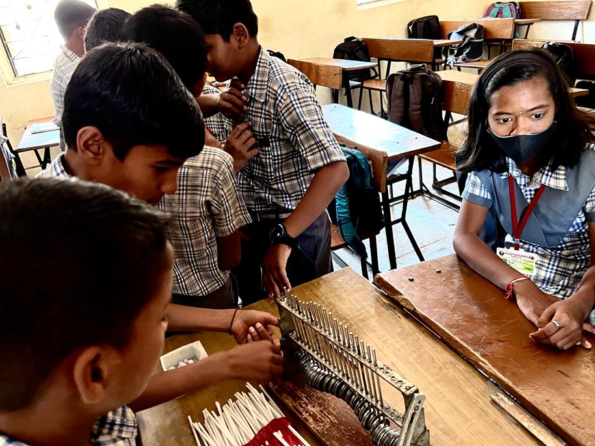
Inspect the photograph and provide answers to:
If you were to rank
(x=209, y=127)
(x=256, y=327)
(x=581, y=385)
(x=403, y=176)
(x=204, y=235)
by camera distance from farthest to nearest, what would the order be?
(x=403, y=176) > (x=209, y=127) > (x=204, y=235) > (x=256, y=327) > (x=581, y=385)

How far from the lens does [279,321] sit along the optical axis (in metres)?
1.16

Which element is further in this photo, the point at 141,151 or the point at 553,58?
the point at 553,58

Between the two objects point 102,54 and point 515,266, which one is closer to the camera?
point 102,54

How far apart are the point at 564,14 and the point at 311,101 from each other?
27.5 feet

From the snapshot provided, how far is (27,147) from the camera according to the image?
166 inches

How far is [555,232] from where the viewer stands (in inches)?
64.9

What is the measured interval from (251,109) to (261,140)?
12cm

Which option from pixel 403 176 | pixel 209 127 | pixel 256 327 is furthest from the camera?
pixel 403 176

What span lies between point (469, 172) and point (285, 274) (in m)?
0.84

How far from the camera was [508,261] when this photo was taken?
1667 millimetres

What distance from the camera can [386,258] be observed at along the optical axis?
12.4 ft

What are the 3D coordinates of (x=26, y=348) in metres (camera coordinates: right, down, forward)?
(-0.32, 0.15, 0.54)

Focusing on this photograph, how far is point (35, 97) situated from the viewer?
19.4ft

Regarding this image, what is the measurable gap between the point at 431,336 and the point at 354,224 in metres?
1.33

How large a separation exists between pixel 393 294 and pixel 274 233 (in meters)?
0.51

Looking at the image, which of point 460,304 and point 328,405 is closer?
point 328,405

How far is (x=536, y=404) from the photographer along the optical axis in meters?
1.01

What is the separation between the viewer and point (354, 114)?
377 centimetres

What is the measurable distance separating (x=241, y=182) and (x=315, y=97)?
48 centimetres

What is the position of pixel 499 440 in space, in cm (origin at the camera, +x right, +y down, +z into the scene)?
(42, 46, 96)

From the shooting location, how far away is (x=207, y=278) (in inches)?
63.5

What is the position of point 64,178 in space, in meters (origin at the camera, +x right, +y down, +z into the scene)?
(-0.31, -0.06, 0.61)
